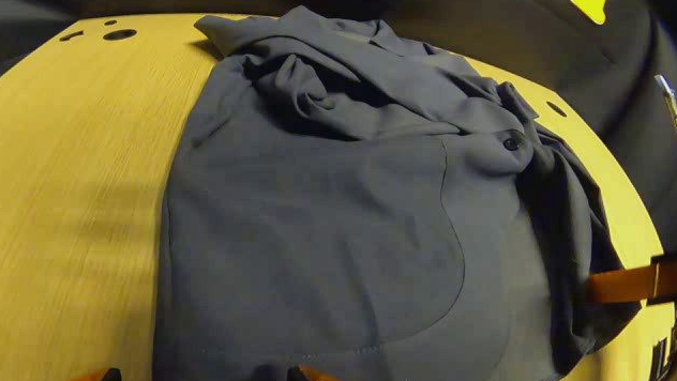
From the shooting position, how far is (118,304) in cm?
14.5

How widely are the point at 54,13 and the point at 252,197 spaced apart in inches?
23.36

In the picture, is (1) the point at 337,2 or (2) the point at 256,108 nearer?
(2) the point at 256,108

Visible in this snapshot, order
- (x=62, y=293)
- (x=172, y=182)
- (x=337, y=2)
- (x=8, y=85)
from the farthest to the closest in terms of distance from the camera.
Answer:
1. (x=337, y=2)
2. (x=8, y=85)
3. (x=172, y=182)
4. (x=62, y=293)

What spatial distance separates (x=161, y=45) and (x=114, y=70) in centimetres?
9.5

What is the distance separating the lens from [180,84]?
31.8 centimetres

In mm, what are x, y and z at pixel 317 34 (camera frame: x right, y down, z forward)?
(-7, -184, 329)

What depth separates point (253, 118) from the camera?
290mm

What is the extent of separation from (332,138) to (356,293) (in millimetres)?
149

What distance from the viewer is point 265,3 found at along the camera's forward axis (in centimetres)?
50.8

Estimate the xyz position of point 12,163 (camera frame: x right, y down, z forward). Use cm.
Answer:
(-25.9, -3.6, 18.6)

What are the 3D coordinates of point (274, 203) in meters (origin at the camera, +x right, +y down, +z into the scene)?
(-0.041, 0.010, 0.221)

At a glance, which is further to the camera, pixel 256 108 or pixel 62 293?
pixel 256 108

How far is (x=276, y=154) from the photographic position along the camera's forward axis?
0.847ft

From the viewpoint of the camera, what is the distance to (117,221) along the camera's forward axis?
0.182 m

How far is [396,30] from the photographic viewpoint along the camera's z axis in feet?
1.927

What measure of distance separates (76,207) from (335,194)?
0.591ft

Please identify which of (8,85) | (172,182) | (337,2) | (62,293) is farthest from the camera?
(337,2)

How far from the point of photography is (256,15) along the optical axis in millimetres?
530

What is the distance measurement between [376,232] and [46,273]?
21.1 centimetres

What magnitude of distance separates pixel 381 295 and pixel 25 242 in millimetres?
230

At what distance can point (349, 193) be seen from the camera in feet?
0.792
